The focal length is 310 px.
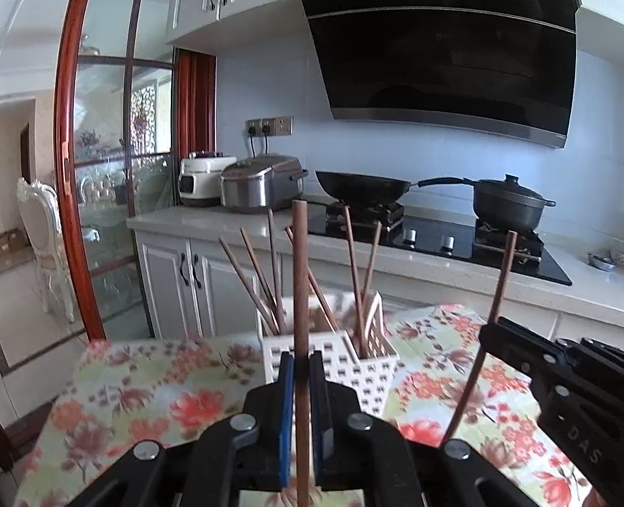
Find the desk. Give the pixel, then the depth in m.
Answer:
[141,398], 0.365 m

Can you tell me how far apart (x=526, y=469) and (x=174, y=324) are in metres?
1.326

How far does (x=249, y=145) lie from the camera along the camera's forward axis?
4.938 feet

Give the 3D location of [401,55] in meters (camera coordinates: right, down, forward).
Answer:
(0.301, -0.674, 0.874)

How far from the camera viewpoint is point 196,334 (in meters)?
1.180

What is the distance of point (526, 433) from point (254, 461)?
43.6cm

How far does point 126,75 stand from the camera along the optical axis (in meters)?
1.139

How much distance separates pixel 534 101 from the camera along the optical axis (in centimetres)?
75.4

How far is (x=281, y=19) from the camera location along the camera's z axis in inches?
40.05

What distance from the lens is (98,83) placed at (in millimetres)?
1023

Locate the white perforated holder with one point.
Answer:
(329, 357)

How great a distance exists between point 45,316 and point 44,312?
4.06 inches

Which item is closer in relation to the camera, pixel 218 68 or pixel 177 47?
pixel 177 47

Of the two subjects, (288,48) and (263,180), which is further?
(288,48)

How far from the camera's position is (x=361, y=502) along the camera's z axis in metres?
0.239

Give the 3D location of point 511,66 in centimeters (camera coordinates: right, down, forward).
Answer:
(63.3, -61.4, 71.3)

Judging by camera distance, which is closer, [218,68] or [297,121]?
[297,121]

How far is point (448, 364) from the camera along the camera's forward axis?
1.519ft

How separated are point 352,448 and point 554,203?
974 mm
